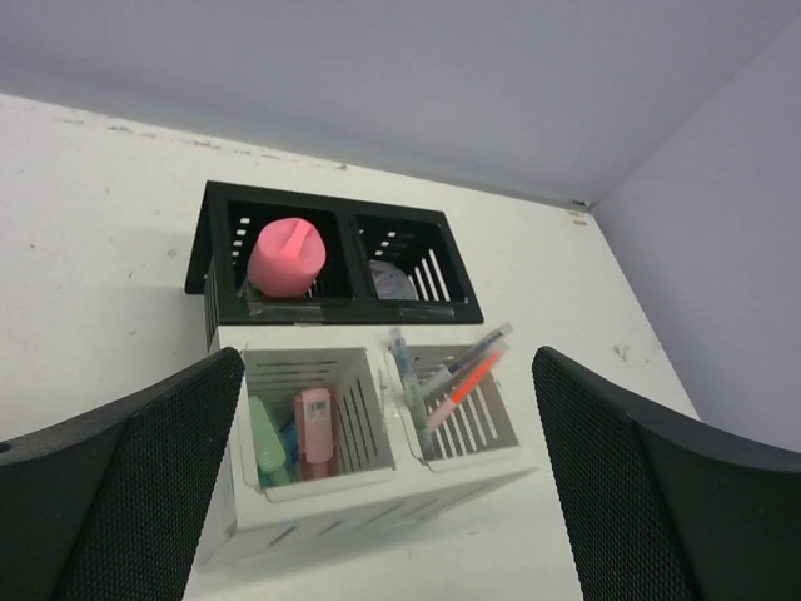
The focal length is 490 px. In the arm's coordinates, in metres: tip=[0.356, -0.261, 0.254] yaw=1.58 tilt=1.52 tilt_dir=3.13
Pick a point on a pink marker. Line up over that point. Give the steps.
Pink marker: pixel (313, 403)
Where the gripper would land: (284, 496)
Error right in the image ≈ 0.020 m
Error up in the image ≈ 0.077 m
Image right, in the arm's axes = (cos(yaw), sin(yaw)) = (cos(1.58), sin(1.58)) = (-0.009, 1.000)
Image up, in the arm's axes = (-sin(yaw), cos(yaw)) = (-1.000, -0.009)
Move = error right × image right + error up × image up = 0.020 × (-0.009, 1.000) + 0.077 × (-1.000, -0.009) = (-0.077, 0.019) m
New position = tip + move = (0.356, -0.261) + (-0.077, 0.019) = (0.279, -0.242) m
Distance to move = √((-0.077)² + 0.019²) = 0.079 m
Lined up already (within 0.02 m)? 0.079 ≥ 0.02, so no
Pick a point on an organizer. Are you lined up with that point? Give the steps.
Organizer: pixel (413, 238)
Where the gripper would land: (284, 496)
Error right in the image ≈ 0.076 m
Error up in the image ≈ 0.222 m
Image right, in the arm's axes = (cos(yaw), sin(yaw)) = (cos(1.58), sin(1.58)) = (-0.009, 1.000)
Image up, in the arm's axes = (-sin(yaw), cos(yaw)) = (-1.000, -0.009)
Move = error right × image right + error up × image up = 0.076 × (-0.009, 1.000) + 0.222 × (-1.000, -0.009) = (-0.223, 0.074) m
New position = tip + move = (0.356, -0.261) + (-0.223, 0.074) = (0.133, -0.187) m
Distance to move = √((-0.223)² + 0.074²) = 0.235 m
Lined up (within 0.02 m)? 0.235 ≥ 0.02, so no
